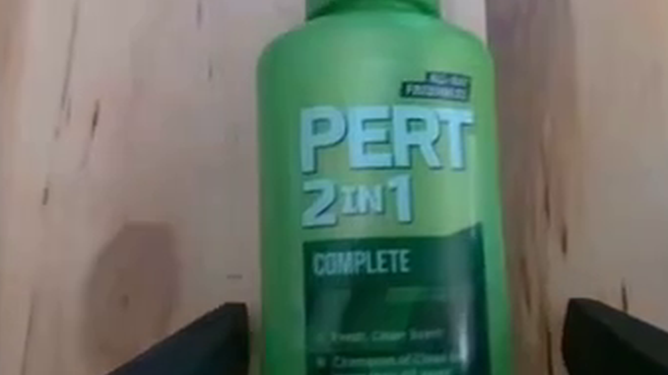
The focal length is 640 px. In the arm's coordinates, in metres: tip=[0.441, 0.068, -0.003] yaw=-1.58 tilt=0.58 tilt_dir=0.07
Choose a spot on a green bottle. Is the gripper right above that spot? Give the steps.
Green bottle: pixel (385, 253)
Spot straight below the gripper: (419, 323)
Gap right in the image ≈ -0.005 m
Gap up in the image ≈ 0.007 m
Image right, in the arm's axes = (cos(yaw), sin(yaw)) = (cos(-1.58), sin(-1.58)) = (-0.009, -1.000)
Image up, in the arm's axes = (-sin(yaw), cos(yaw)) = (1.000, -0.009)
Move = gap right · image right + gap up · image up = -0.005 · (-0.009, -1.000) + 0.007 · (1.000, -0.009) = (0.007, 0.005) m
New position = tip + move = (0.441, 0.068) + (0.007, 0.005) = (0.448, 0.073) m
Length of the move = √(0.007² + 0.005²) = 0.009 m
Lined up (within 0.02 m)? 0.009 < 0.02, so yes
